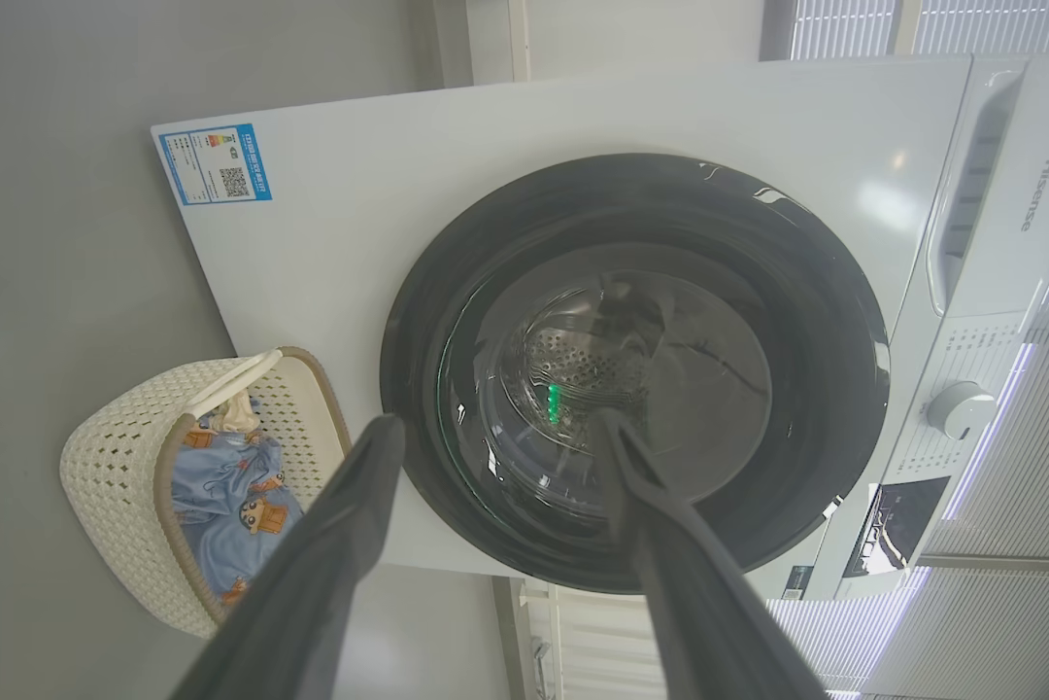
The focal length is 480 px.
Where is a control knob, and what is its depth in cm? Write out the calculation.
Pixel: (958, 407)
Edges: (940, 431), (982, 389)
Size in pixels = √((982 − 940)² + (431 − 389)²) = 59 px
Real size ≈ 5.3 cm
Depth = focal length × real size ÷ size in pixels = 480 × 5.3 ÷ 59 = 43.1 cm
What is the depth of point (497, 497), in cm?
55.9
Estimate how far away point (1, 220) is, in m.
0.346
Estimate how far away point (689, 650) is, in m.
0.063
